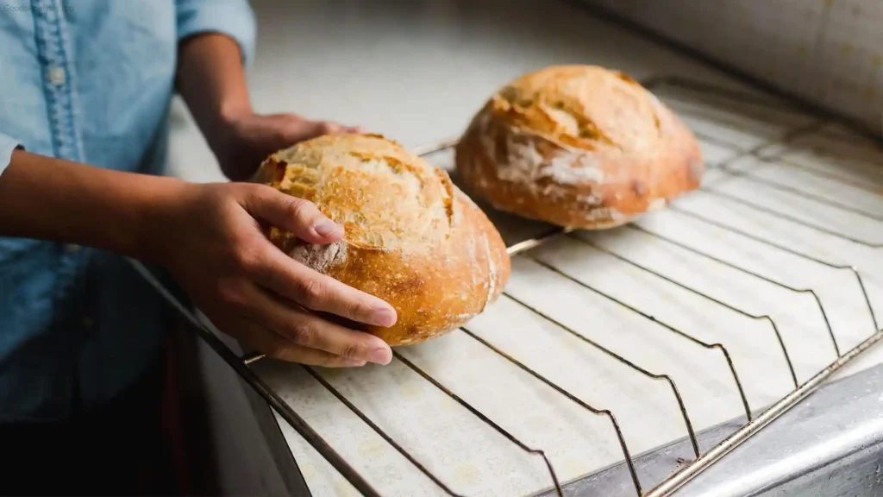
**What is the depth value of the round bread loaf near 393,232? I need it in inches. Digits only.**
26.1

